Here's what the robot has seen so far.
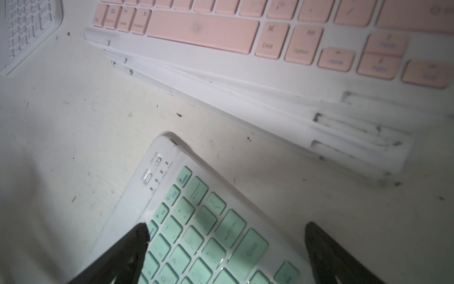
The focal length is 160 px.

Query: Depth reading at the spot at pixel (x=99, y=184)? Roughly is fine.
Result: 156 mm.
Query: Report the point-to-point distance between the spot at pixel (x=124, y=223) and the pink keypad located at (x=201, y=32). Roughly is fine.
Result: 157 mm.
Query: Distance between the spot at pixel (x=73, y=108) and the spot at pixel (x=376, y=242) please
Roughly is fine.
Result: 284 mm.
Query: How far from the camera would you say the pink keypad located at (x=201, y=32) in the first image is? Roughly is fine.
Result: 102 mm.
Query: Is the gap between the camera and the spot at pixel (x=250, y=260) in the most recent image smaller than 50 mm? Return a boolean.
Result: False
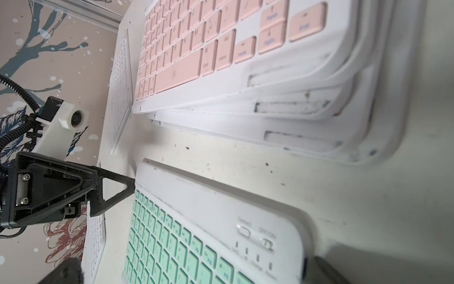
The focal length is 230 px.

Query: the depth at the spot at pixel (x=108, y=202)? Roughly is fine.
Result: 291 mm.
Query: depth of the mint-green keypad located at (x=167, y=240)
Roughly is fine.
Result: 206 mm.
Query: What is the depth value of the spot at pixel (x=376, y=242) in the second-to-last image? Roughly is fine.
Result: 88 mm.
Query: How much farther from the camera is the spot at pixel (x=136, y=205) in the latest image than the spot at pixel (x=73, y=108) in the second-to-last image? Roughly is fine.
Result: 107 mm.
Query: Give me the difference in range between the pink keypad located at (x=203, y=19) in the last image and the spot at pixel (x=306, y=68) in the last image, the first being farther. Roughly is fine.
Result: 67 mm.
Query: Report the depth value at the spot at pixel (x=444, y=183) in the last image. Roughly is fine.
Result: 80 mm.
